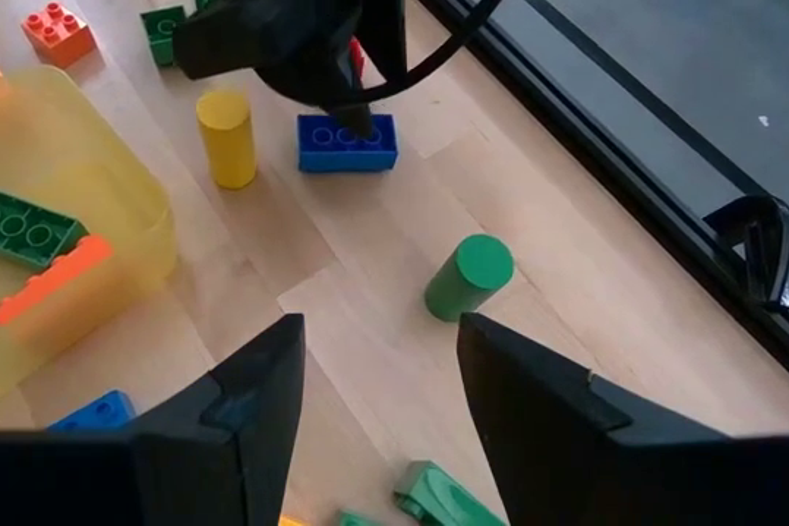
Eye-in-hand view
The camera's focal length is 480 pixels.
Question: How far left/right must the TCP travel to sit in line with the green studded bar, in cm? No need to be exact. Number only. Use signs: + is right.
Answer: -19

Question: Relative to where the hand is now, is the upright green cylinder at pixel (x=469, y=277) left or right?
Answer: right

Question: Break down the path from the hand to the upright yellow plastic cylinder at pixel (x=227, y=138) into its three gripper-frame parts. [cm] No need to be exact. Number only. Count right and down and forward as positive.
Answer: [-7, -3, 18]

Question: Estimate how much forward motion is left before the fingertips draw level with the green studded bar. [cm] No need to be exact. Number only.
Answer: 16

Question: How far does the hand need to go straight ahead to be even with the upright green cylinder at pixel (x=469, y=277), in cm? No need to be exact. Number only.
Answer: 12

